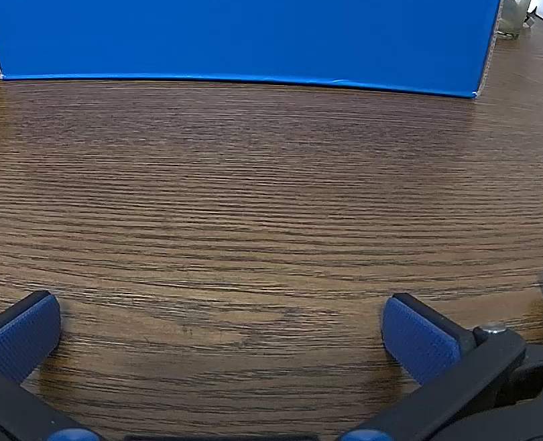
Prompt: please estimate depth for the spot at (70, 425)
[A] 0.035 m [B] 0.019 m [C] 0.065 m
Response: C

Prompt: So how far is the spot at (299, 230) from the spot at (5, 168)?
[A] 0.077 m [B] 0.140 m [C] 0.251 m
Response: B

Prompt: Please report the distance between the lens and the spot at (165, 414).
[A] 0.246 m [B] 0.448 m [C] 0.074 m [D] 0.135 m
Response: D

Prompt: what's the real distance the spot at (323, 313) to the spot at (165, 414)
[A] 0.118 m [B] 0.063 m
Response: B

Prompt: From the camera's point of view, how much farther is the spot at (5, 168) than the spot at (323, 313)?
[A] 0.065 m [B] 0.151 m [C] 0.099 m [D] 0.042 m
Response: D

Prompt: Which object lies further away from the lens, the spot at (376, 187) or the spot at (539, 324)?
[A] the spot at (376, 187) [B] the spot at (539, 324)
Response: A

